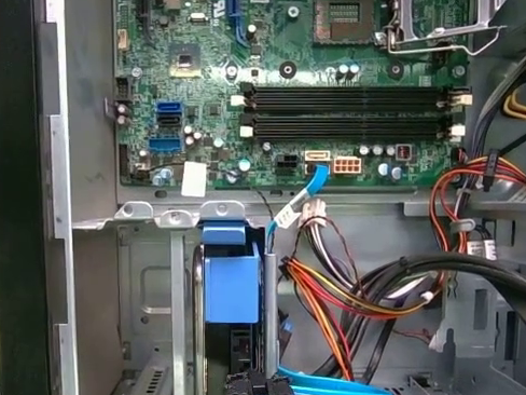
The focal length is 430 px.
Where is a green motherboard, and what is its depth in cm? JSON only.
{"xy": [262, 78], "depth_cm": 29.9}
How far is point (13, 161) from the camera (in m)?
0.149
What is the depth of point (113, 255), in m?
0.310
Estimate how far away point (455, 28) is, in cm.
27.9
